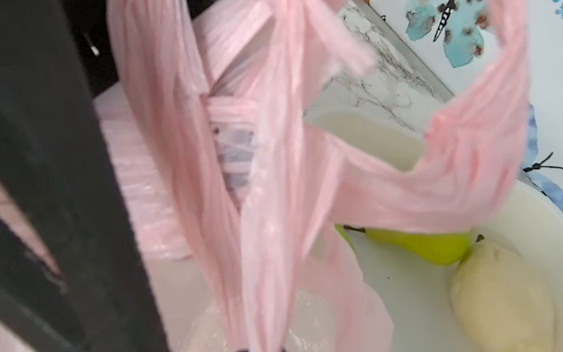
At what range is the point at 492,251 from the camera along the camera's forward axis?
13.16 inches

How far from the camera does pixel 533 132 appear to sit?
47.5cm

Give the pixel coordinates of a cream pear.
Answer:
[501,312]

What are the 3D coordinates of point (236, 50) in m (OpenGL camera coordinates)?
(-0.010, 0.026, -0.085)

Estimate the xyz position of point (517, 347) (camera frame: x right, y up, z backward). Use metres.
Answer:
(0.165, -0.112, -0.305)

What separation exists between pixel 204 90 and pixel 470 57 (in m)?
0.507

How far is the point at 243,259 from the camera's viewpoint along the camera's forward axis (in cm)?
8.9

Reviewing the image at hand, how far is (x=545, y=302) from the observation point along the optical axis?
311 millimetres

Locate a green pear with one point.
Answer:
(421, 241)

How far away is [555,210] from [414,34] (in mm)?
306

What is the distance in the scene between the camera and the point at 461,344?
35.4cm

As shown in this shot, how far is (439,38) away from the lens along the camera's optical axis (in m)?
0.536

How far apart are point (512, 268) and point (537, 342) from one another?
48 mm

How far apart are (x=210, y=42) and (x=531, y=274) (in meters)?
0.324

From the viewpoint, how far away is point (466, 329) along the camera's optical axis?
0.332 meters

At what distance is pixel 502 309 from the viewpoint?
308mm
